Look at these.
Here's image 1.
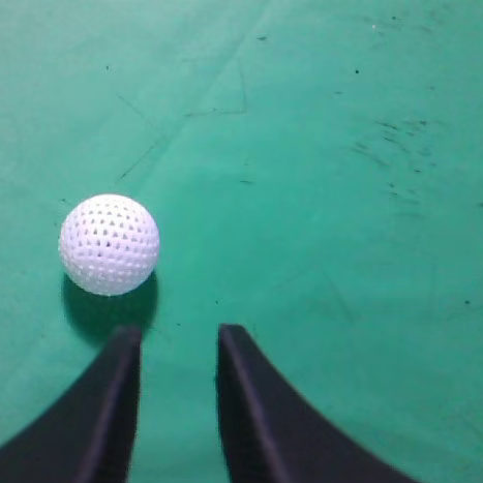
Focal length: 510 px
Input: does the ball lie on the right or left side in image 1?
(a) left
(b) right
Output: a
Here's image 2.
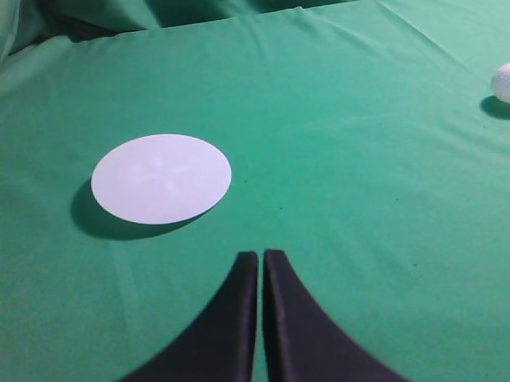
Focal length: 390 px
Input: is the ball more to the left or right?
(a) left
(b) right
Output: b
